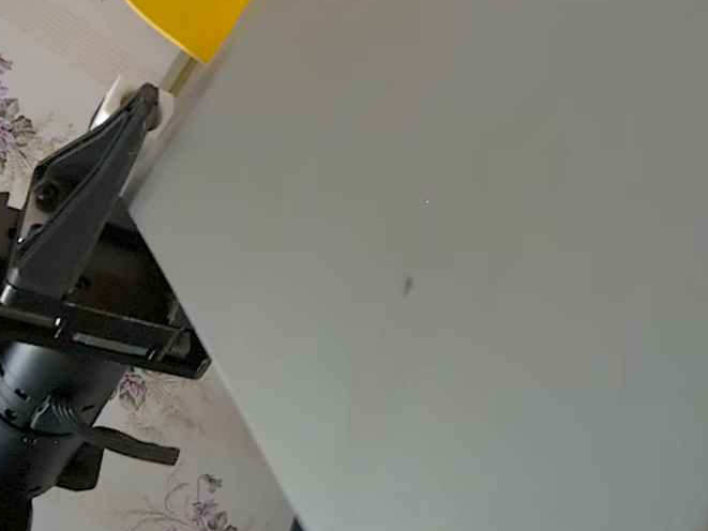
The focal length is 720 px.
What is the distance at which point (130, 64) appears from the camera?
0.724 metres

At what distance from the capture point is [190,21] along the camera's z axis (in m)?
0.390

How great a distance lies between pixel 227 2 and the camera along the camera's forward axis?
0.396 m

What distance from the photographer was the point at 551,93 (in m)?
0.079

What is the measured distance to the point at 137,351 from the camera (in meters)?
0.307

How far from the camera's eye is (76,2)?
69.3cm
